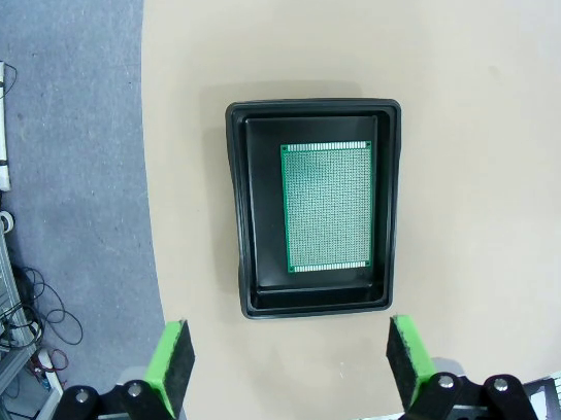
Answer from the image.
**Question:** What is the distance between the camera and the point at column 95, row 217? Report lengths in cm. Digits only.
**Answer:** 121.7

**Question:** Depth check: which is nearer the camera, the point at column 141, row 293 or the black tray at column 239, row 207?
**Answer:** black tray at column 239, row 207

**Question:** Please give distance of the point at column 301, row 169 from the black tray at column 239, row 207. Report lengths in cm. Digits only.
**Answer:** 6.5

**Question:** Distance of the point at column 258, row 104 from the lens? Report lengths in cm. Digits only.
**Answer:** 27.0

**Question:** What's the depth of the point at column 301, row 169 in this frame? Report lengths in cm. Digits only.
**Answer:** 31.8

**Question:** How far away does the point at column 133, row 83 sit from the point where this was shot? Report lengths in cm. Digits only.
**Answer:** 109.3

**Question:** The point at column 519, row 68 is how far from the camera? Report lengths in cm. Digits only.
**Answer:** 30.0

